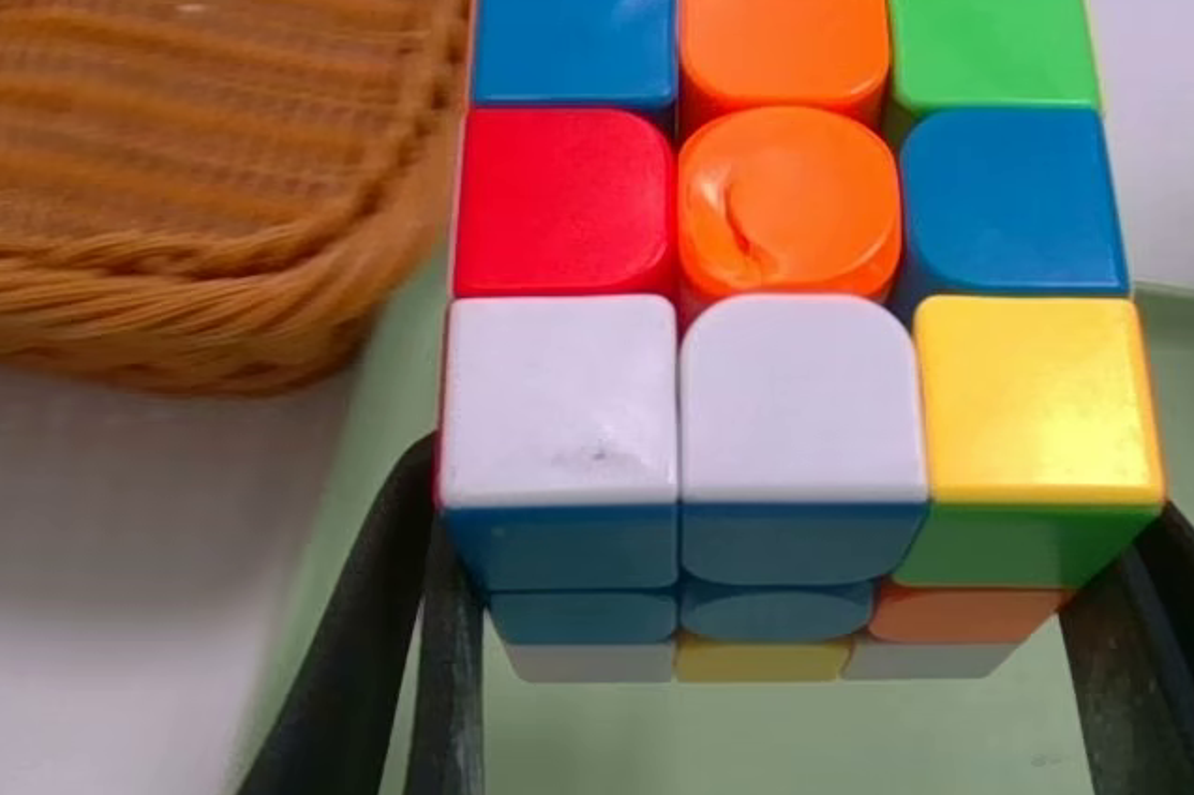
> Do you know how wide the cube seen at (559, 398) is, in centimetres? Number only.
1.9
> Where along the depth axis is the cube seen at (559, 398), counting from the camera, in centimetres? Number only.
10.1
